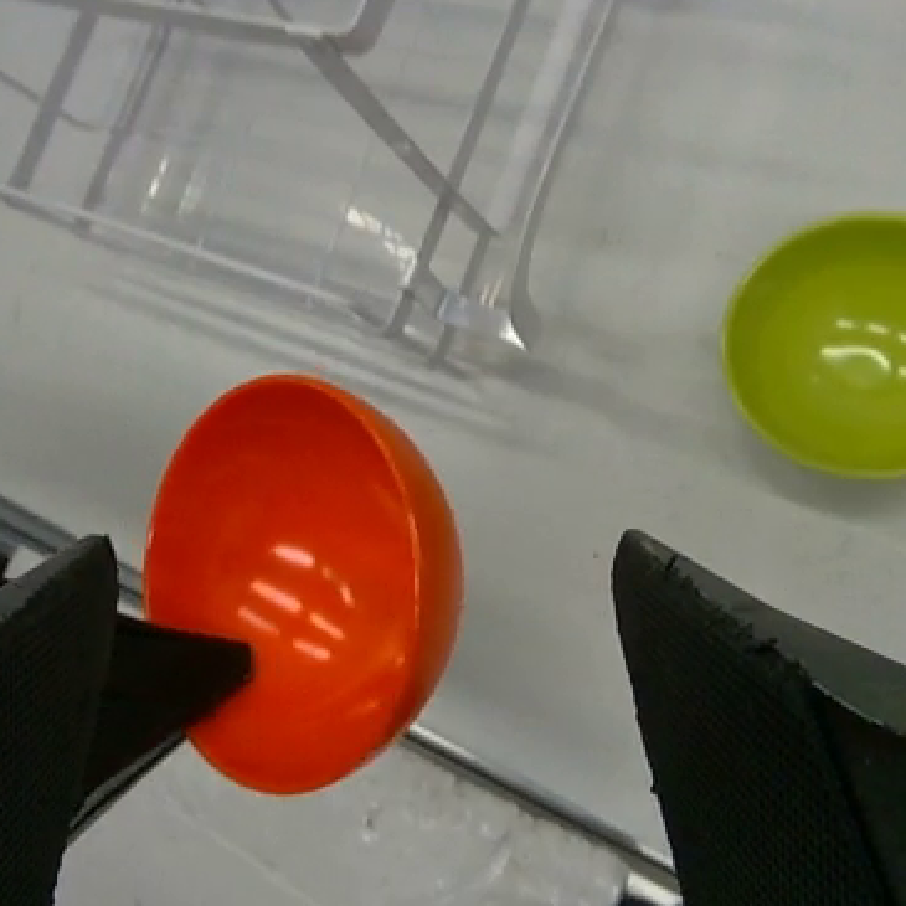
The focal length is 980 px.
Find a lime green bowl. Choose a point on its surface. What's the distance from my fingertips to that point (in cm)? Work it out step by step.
Where the fingertips would meet: pixel (365, 522), depth: about 14.9 cm
Lime green bowl: pixel (877, 328), depth: about 41.9 cm
Forward = object depth - fingertip depth = 41.9 - 14.9 = 27.0 cm
Right of the fingertips: about 21.9 cm
Down from the fingertips: about -5.1 cm
Straight-line distance = sqrt(forward^2 + right^2 + down^2) = sqrt(27.0^2 + 21.9^2 + (-5.1)^2) = 35.1 cm
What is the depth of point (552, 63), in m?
0.534
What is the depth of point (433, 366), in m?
0.531
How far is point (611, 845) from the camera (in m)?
0.444
